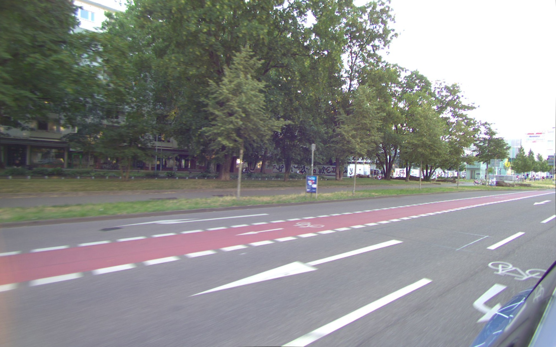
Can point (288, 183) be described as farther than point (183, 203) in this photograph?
Yes

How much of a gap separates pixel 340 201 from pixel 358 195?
8.41 feet

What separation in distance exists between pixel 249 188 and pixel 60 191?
9.93 m

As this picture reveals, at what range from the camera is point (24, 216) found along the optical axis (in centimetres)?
785

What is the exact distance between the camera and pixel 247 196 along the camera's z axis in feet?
49.9

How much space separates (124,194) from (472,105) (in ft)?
141

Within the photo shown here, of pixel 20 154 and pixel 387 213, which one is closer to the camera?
pixel 387 213

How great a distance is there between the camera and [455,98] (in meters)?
38.3

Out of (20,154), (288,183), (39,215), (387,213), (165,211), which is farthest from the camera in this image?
(20,154)

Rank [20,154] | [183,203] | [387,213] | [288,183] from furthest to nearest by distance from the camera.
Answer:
[20,154] > [288,183] > [183,203] > [387,213]

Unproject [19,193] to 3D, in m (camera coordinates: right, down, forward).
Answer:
(-10.45, 0.90, 11.81)

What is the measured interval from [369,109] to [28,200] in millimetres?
17644

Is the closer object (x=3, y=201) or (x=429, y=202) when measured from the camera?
(x=3, y=201)

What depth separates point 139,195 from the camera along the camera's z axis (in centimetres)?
1374

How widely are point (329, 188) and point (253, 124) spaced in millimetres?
9999

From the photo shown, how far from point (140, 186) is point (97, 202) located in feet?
14.5

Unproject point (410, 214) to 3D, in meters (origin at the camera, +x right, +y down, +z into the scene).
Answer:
(4.99, 1.59, 10.54)

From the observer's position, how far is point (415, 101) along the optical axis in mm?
35523

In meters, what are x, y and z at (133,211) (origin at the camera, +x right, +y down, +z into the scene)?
(-4.69, 1.32, 9.61)

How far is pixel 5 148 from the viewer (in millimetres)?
40004

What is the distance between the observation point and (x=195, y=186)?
17070 millimetres

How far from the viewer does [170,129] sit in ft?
61.4

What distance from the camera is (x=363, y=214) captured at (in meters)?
10.6
